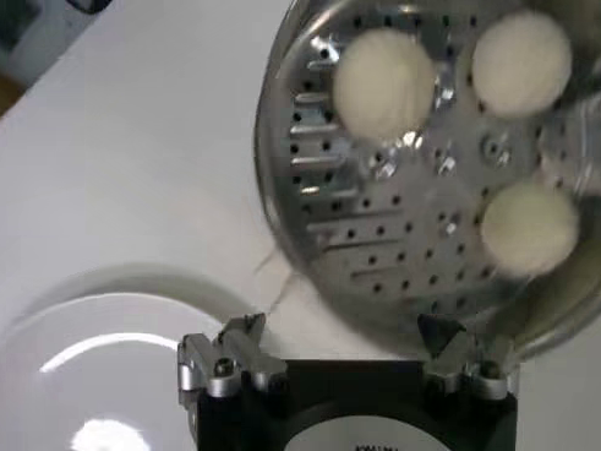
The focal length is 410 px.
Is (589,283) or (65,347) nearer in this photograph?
(589,283)

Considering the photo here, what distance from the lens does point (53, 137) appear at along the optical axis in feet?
1.374

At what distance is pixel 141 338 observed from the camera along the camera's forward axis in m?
0.429

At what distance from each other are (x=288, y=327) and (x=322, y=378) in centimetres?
11.2

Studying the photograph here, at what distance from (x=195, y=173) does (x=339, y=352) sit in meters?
0.260

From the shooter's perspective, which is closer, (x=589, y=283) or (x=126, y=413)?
(x=589, y=283)

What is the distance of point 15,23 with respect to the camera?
0.897 m

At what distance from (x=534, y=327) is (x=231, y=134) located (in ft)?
1.118

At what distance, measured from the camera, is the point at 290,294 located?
268mm

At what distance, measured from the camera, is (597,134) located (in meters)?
0.327

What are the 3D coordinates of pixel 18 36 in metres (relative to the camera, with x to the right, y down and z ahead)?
(-0.601, -0.404, 0.903)

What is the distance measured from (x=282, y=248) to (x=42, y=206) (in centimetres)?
30.4

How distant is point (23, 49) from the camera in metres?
0.912

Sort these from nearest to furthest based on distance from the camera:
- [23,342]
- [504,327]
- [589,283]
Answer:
[589,283] < [504,327] < [23,342]

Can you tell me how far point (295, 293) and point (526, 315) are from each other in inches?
7.43

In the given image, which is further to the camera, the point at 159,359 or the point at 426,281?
the point at 159,359

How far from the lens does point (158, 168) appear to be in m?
0.435

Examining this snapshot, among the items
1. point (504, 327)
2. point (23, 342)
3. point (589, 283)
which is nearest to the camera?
point (589, 283)

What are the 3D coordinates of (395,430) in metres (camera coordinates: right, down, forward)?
(0.030, 0.065, 0.126)

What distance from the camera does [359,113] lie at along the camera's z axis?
10.91 inches

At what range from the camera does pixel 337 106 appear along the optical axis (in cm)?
29.5

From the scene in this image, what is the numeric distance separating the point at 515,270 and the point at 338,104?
19.1 cm

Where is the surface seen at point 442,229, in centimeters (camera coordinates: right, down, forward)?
(11.7, 0.3, 32.6)
